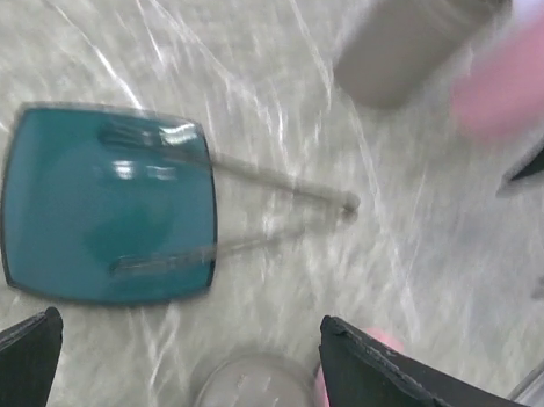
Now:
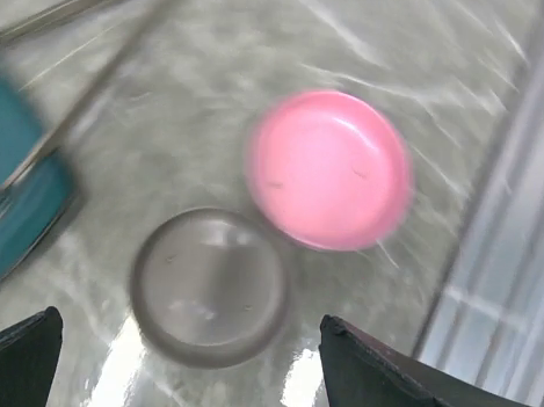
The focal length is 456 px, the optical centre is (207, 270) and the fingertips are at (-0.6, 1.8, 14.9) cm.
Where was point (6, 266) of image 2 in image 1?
[122, 296]
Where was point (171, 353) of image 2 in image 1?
out of view
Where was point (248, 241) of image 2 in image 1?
[292, 400]
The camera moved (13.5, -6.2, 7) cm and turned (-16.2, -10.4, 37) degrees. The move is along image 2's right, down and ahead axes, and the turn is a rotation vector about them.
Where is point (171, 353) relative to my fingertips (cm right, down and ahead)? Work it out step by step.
Match in image 1: out of view, so can't triangulate
Depth by eye ≈ 31.7 cm
Right of the camera = (x - centre x) * depth / focal length = (171 - 207) * 31.7 / 456 = -2.5 cm
Down from the camera = (y - centre y) * depth / focal length = (353 - 270) * 31.7 / 456 = 5.8 cm
Offset = (right, down, depth) - fingertips = (-2.5, 5.8, 31.7) - (-0.6, 1.8, 14.9) = (-1.9, 4.0, 16.8) cm
Between the fingers? no
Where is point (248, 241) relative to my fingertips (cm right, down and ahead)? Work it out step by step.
Match in image 1: (292, 400)
Lens distortion: small
With the camera's turn undone = (292, 400) rotated by (16.2, 10.4, -37) degrees = (398, 173)
Parallax in x = 398 - 248 = 150 px
Pixels from centre = 398 - 207 = 191 px
Depth = (focal length * move right - pixels from centre * move ahead) / parallax = (456 * 13.5 - 191 * 7) / 150 = (6156 - 1337) / 150 = 4819 / 150 = 32.1 cm
Right of the camera = (x - centre x) * depth / focal length = (248 - 207) * 32.1 / 456 = 2.9 cm
Down from the camera = (y - centre y) * depth / focal length = (241 - 270) * 32.1 / 456 = -2.0 cm
Offset = (right, down, depth) - fingertips = (2.9, -2.0, 32.1) - (-0.6, 1.8, 14.9) = (3.5, -3.8, 17.2) cm
Between the fingers? no
